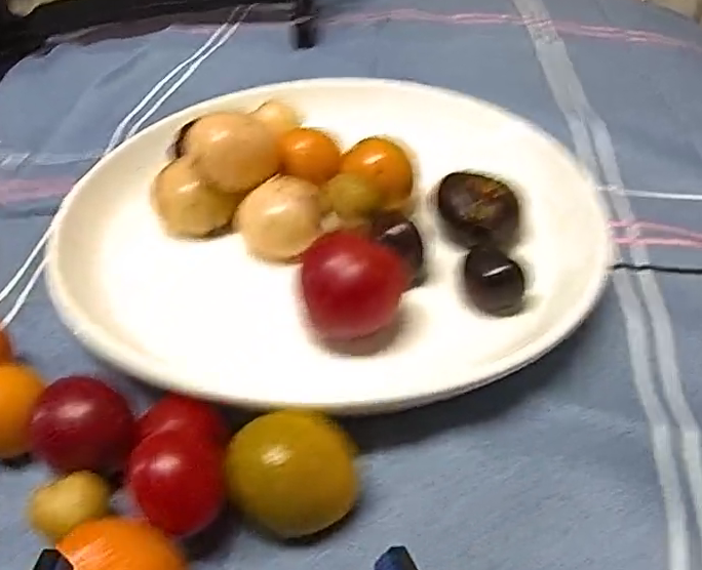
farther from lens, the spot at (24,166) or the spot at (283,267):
spot at (24,166)
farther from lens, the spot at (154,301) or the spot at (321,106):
spot at (321,106)
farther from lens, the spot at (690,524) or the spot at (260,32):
spot at (260,32)
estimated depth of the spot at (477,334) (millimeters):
251
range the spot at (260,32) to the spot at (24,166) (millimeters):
292
